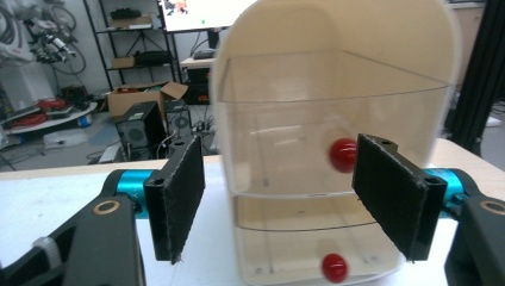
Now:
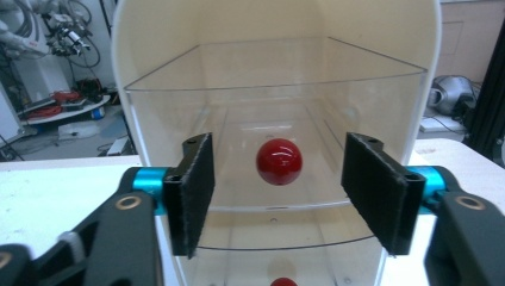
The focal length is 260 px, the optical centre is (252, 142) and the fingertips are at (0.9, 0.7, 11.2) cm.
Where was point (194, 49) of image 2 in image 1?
[229, 62]
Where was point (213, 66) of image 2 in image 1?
[241, 77]
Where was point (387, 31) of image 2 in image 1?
[409, 51]
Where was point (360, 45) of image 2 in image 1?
[381, 61]
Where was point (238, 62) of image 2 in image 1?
[263, 73]
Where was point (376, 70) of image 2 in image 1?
[399, 84]
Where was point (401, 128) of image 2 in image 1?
[422, 134]
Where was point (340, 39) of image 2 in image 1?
[358, 54]
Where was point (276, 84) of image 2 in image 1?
[297, 92]
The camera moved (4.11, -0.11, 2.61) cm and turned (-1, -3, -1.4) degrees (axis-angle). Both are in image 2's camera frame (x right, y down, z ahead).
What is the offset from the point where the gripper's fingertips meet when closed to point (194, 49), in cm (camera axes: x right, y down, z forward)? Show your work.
Match in image 1: (229, 62)
Lens distortion: small
Corrected for the turn = (229, 62) rotated by (1, 3, 1.4) degrees = (245, 57)
Shift in x = 245 − 194 = 51 px
Pixels from centre = 245 − 252 = -7 px
Depth = (focal length × move right − pixels from centre × move ahead) / shift = (260 × 4.11 − (-7) × 2.61) / 51 = (1068.6 − (-18.27)) / 51 = 1086.87 / 51 = 21.3 cm
Right of the camera = (x − centre x) × depth / focal length = (194 − 252) × 21.3 / 260 = -4.8 cm
Down from the camera = (y − centre y) × depth / focal length = (49 − 142) × 21.3 / 260 = -7.6 cm
Offset = (right, down, depth) − fingertips = (-4.8, -7.6, 21.3) − (0.9, 0.7, 11.2) = (-5.7, -8.3, 10.1) cm
Would the fingertips close on that exact spot? no
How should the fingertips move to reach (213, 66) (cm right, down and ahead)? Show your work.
Match in image 1: (241, 77)
Lens distortion: small
Corrected for the turn = (241, 77) rotated by (1, 3, 1.4) degrees = (256, 72)
Shift in x = 256 − 213 = 43 px
Pixels from centre = 256 − 252 = 4 px
Depth = (focal length × move right − pixels from centre × move ahead) / shift = (260 × 4.11 − 4 × 2.61) / 43 = (1068.6 − 10.44) / 43 = 1058.16 / 43 = 24.6 cm
Right of the camera = (x − centre x) × depth / focal length = (213 − 252) × 24.6 / 260 = -3.7 cm
Down from the camera = (y − centre y) × depth / focal length = (66 − 142) × 24.6 / 260 = -7.2 cm
Offset = (right, down, depth) − fingertips = (-3.7, -7.2, 24.6) − (0.9, 0.7, 11.2) = (-4.6, -7.9, 13.4) cm
Would the fingertips close on that exact spot? no
